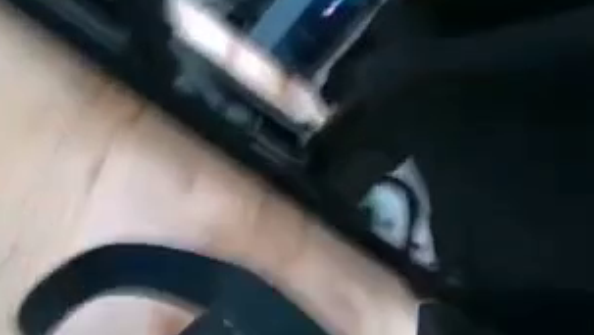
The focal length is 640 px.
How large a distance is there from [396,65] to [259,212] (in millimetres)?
288

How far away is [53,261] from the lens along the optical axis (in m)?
0.26

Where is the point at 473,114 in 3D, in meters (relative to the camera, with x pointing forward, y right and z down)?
(0.107, 0.029, -0.008)

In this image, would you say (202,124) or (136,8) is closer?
(136,8)

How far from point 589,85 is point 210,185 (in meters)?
0.29

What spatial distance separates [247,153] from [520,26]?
316 mm

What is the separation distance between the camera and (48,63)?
35.1cm

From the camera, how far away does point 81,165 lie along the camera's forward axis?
310 millimetres

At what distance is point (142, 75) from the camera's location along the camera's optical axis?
1.260ft

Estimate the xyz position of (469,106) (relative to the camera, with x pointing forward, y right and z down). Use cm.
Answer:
(10.7, 2.8, -1.0)

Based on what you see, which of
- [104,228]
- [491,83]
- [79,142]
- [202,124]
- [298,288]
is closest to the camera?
[491,83]

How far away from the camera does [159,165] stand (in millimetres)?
354

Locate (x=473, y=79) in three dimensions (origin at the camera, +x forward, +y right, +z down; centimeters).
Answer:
(10.2, 2.7, -1.3)

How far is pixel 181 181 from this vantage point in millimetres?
358

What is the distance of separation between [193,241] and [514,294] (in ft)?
0.77

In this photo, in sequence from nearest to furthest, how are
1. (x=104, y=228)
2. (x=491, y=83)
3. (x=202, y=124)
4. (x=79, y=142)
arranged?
(x=491, y=83), (x=104, y=228), (x=79, y=142), (x=202, y=124)

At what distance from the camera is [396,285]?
0.44 metres

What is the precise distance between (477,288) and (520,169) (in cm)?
2.3

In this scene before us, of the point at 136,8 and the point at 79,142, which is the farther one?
the point at 136,8

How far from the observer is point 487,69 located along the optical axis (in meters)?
0.10

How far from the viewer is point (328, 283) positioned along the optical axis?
0.39 meters

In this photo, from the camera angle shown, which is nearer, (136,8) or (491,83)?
(491,83)
